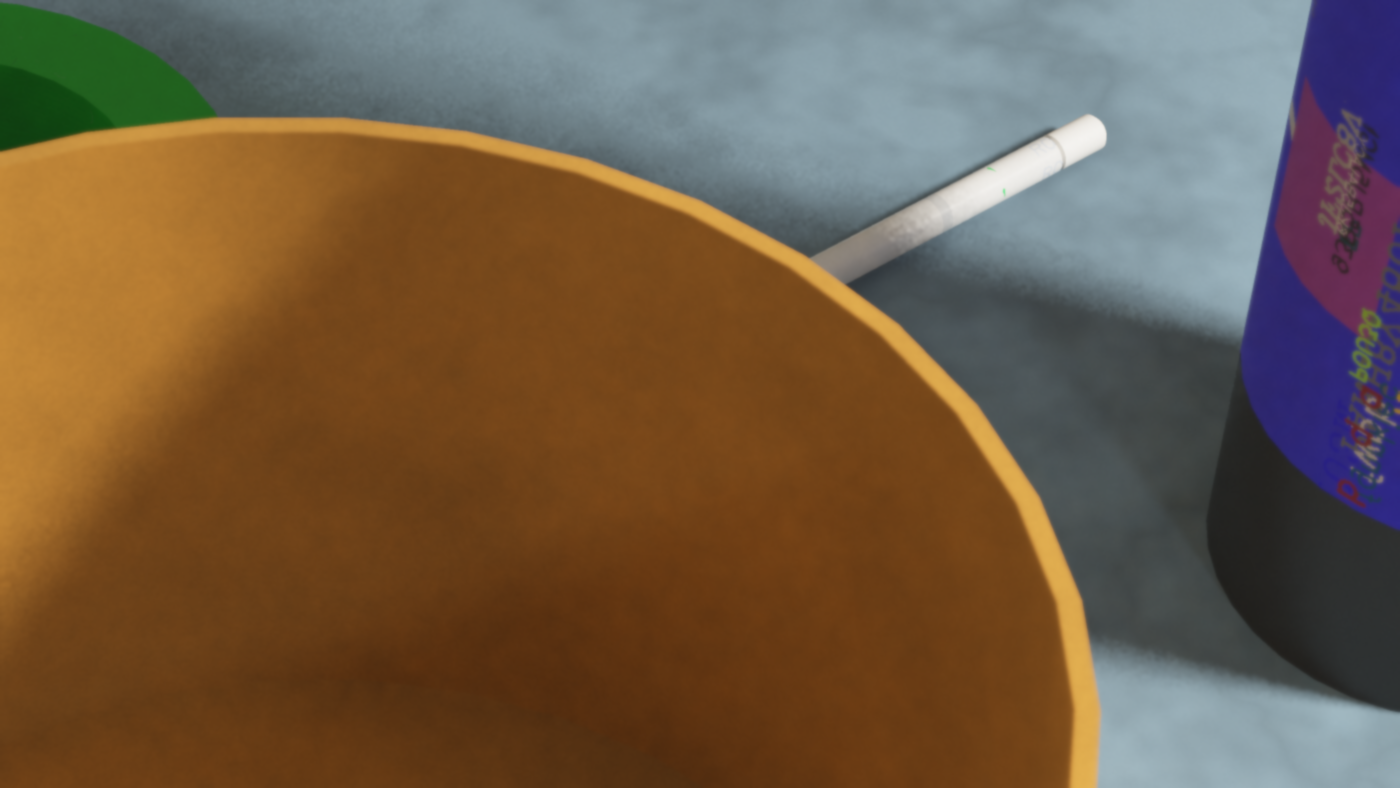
Checking: how far is the spot at (458, 494) from my camera right now, in meters?
Answer:
0.510 m
So how far away from us is the spot at (555, 725) in this picture, in meters?
Answer:
0.536 m
How far back from the lens is the spot at (1326, 82), in meters?
Answer:
0.493 m
Please report the distance between the lens and the spot at (251, 570). Answer in meters.
Answer:
0.523 m
